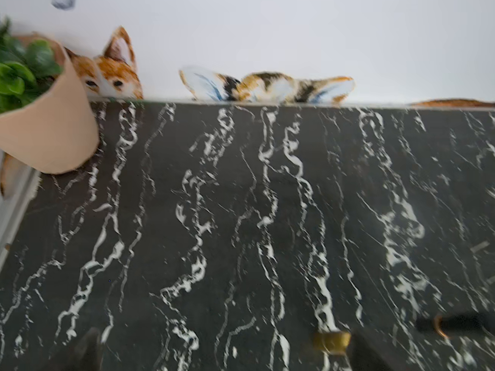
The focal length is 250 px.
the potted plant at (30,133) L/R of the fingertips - Left.
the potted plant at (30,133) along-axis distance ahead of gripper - 0.226 m.
